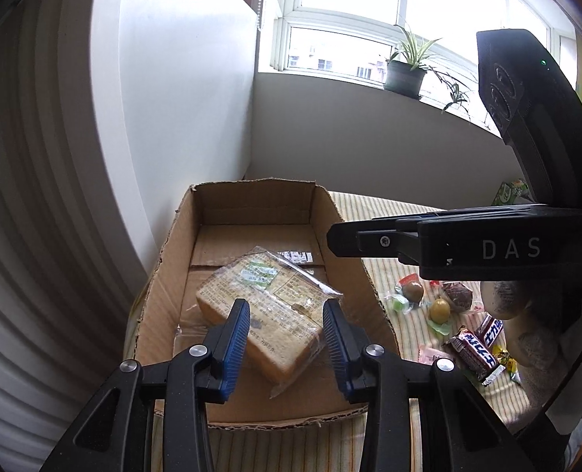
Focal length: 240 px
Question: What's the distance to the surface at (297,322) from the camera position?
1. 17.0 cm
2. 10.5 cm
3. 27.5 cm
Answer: 1

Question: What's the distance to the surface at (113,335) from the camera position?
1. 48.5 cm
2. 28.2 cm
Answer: 2

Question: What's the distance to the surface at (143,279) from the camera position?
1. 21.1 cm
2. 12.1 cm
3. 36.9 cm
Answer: 1

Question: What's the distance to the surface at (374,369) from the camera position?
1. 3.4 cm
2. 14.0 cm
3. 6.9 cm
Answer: 3

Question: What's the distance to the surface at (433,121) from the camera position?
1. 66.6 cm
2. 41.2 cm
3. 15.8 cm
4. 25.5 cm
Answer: 1

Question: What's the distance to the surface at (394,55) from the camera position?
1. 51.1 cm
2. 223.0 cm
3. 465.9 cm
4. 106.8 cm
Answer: 1

